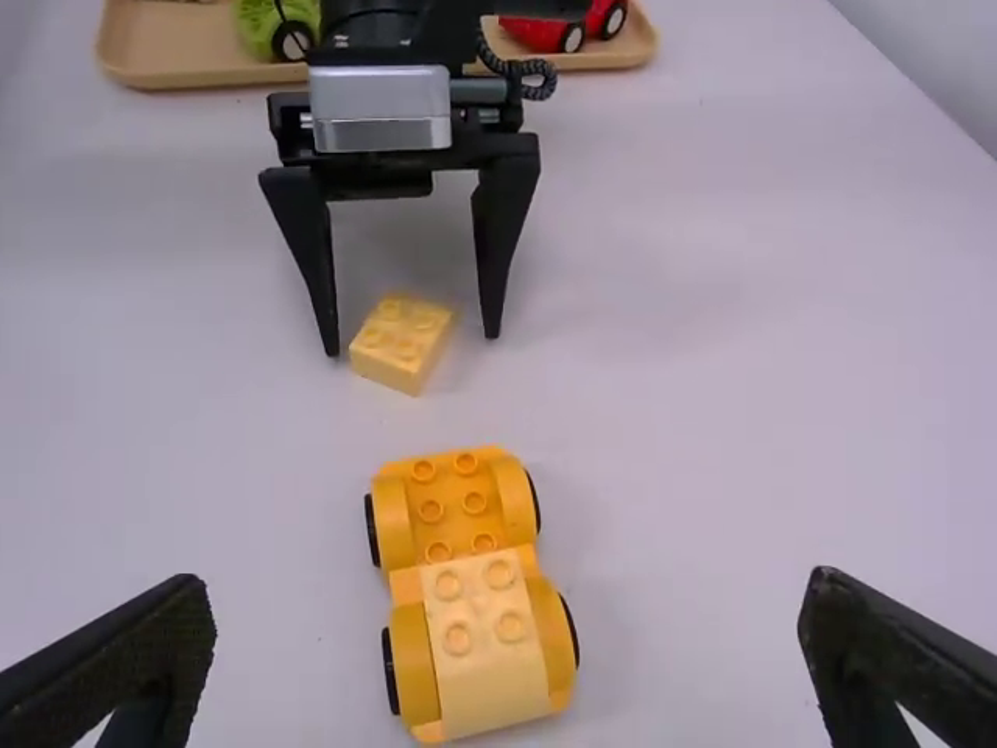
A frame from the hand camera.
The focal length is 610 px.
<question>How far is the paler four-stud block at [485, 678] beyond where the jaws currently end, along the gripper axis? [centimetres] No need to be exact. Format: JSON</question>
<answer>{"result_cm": 5}</answer>
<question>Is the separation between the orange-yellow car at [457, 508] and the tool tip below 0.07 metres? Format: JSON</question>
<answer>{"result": false}</answer>
